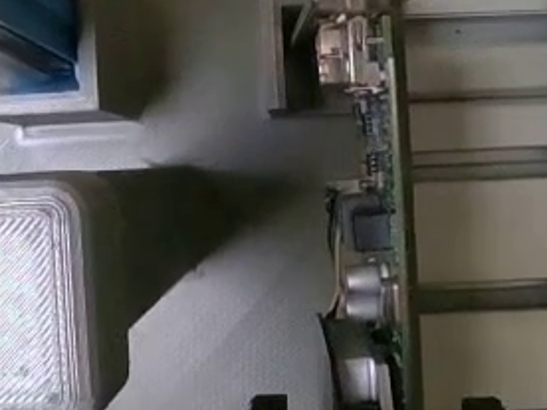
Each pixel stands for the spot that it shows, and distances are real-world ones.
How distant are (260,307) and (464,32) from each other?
100mm

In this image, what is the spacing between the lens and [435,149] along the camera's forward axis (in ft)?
0.744

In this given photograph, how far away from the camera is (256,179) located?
0.740 feet

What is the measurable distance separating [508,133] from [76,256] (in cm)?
16.7

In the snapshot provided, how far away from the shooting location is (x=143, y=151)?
0.227 meters

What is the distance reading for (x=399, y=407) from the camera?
0.149m

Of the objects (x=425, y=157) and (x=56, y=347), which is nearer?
(x=56, y=347)

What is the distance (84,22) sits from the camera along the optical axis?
18.7 centimetres

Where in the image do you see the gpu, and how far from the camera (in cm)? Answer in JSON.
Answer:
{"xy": [377, 270], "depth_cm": 15.1}

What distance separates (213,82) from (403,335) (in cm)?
10.6

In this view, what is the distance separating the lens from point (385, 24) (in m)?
0.139

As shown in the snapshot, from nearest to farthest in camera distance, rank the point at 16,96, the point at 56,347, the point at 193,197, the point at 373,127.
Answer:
the point at 56,347 < the point at 373,127 < the point at 16,96 < the point at 193,197

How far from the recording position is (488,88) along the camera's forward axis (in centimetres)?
22.5

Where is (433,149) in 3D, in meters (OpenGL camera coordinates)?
(0.047, 0.016, -0.227)

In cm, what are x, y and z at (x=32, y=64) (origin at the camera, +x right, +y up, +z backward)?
(-5.5, 3.2, -17.9)

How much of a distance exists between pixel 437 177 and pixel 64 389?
0.159 m

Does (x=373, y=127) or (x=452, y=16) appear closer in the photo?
(x=373, y=127)

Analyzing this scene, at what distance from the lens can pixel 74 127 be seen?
227mm
